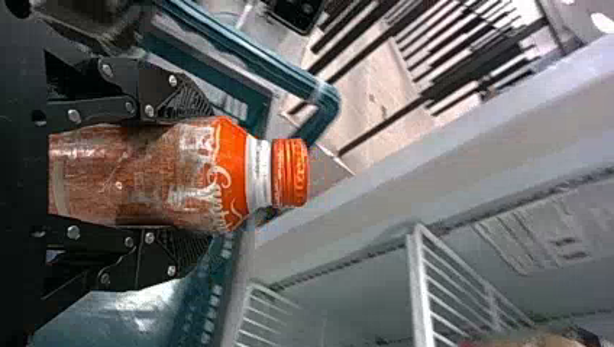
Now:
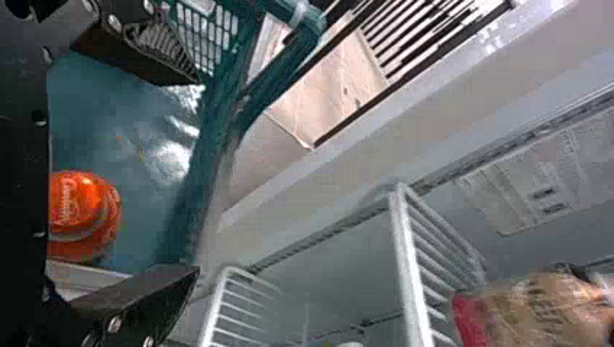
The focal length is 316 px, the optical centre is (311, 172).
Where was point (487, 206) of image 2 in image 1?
[505, 248]
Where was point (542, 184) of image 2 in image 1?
[563, 233]
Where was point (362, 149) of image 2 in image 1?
[383, 193]
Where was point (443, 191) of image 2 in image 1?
[461, 233]
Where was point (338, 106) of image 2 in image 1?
[363, 114]
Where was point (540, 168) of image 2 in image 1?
[561, 219]
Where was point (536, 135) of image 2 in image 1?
[556, 191]
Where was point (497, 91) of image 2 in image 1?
[516, 152]
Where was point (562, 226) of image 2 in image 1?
[584, 272]
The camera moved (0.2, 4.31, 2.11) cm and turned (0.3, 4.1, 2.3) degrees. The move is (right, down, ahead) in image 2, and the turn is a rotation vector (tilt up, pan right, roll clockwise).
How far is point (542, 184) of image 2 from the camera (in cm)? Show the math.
In image 1: (563, 233)
Lens distortion: small
With the camera's turn undone = (563, 233) rotated by (-0.3, -4.1, -2.3) degrees = (530, 222)
Disparity in y = 222 − 184 = 38 px
Pixels from centre = 222 − 172 = 50 px
Depth = (focal length × move down − pixels from centre × move ahead) ÷ disparity = (316 × 4.31 − 50 × 2.11) ÷ 38 = (1361.96 − 105.5) ÷ 38 = 1256.46 ÷ 38 = 33.1 cm
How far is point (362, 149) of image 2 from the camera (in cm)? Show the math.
In image 1: (383, 193)
Lens distortion: small
With the camera's turn undone = (383, 193) rotated by (-0.3, -4.1, -2.3) degrees = (360, 192)
Disparity in y = 192 − 149 = 43 px
Pixels from centre = 192 − 172 = 20 px
Depth = (focal length × move down − pixels from centre × move ahead) ÷ disparity = (316 × 4.31 − 20 × 2.11) ÷ 43 = (1361.96 − 42.2) ÷ 43 = 1319.76 ÷ 43 = 30.7 cm
